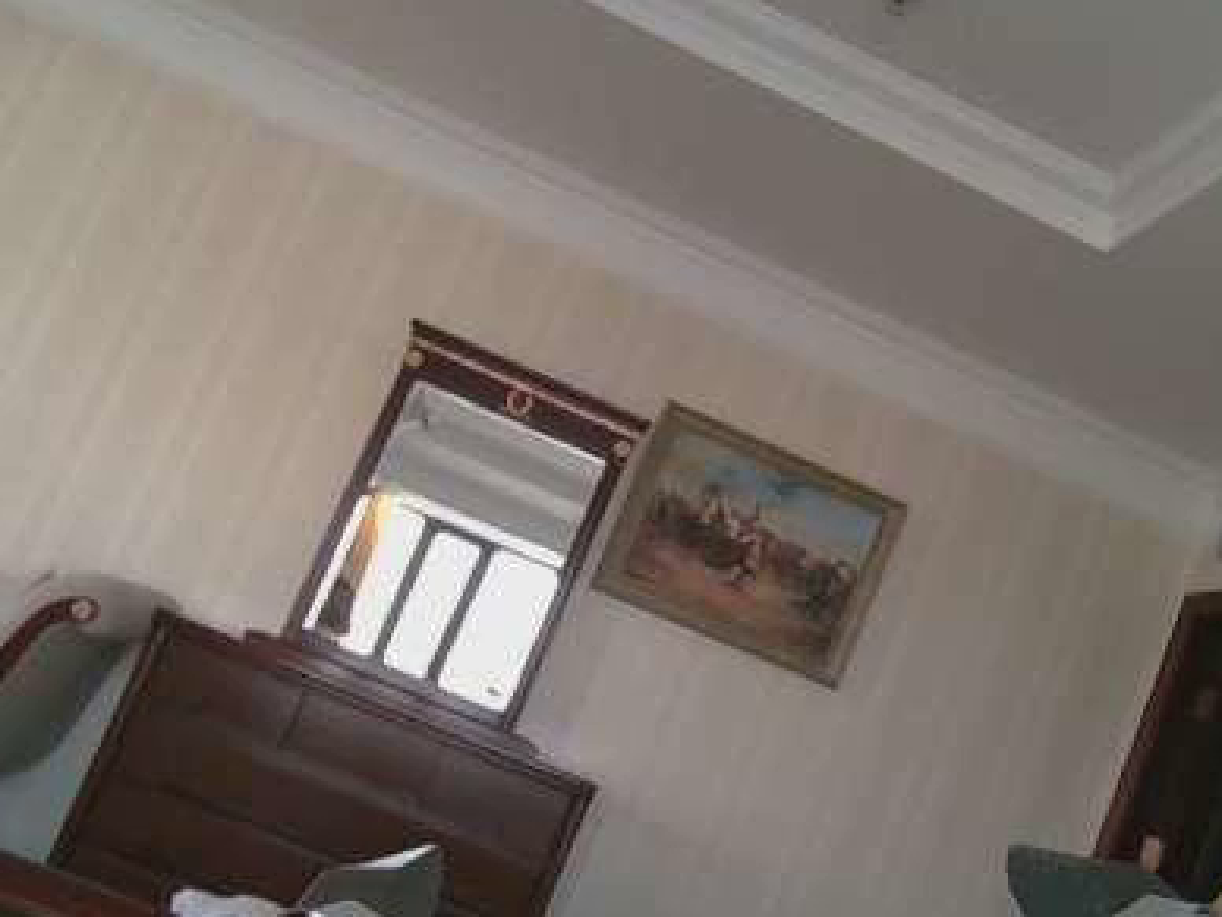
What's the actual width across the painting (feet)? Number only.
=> 2.6
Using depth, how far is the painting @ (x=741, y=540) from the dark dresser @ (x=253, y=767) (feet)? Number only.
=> 5.1
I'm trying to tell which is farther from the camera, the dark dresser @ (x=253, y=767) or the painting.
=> painting
